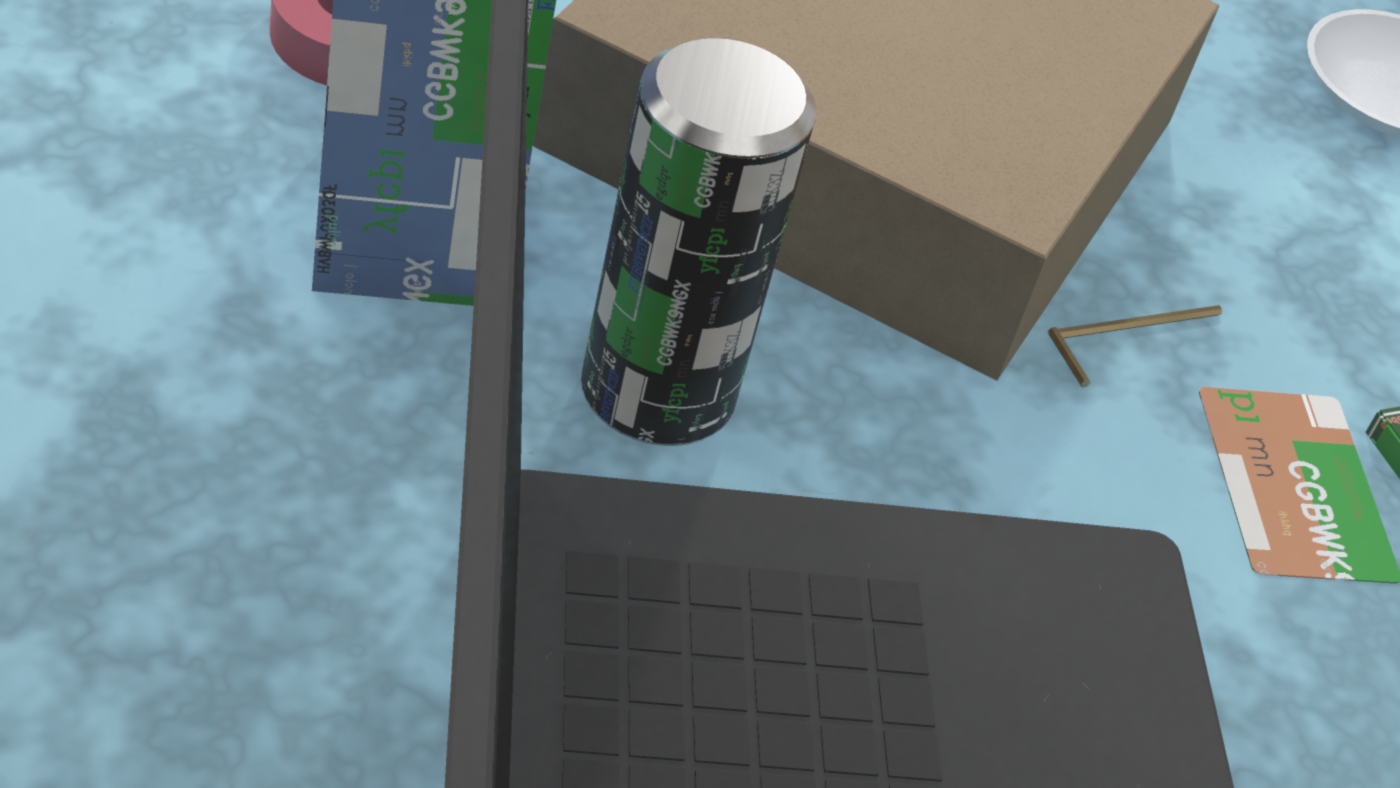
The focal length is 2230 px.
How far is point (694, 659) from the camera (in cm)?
66.3
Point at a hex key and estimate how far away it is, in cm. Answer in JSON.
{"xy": [1116, 326], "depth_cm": 81.4}
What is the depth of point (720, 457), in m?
0.738
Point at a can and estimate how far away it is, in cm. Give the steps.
Pixel: (694, 238)
Edges: (612, 219), (774, 264)
Apparent span = √((774 - 612)² + (264 - 219)²) = 168 px
Physical span ≈ 5.2 cm
Depth = focal length × physical span / apparent span = 2230 × 5.2 / 168 = 69.0 cm
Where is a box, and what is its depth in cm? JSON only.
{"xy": [916, 138], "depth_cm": 77.4}
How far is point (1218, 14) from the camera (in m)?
0.971
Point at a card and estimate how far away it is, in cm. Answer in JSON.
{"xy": [1298, 486], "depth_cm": 77.6}
